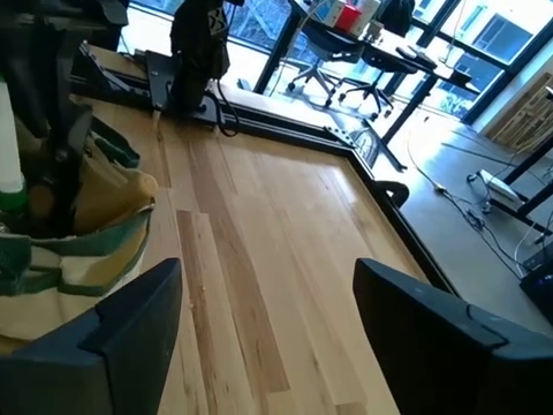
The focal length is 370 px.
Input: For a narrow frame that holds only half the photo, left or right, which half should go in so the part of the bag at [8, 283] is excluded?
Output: right
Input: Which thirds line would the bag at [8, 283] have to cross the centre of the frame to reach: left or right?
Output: right
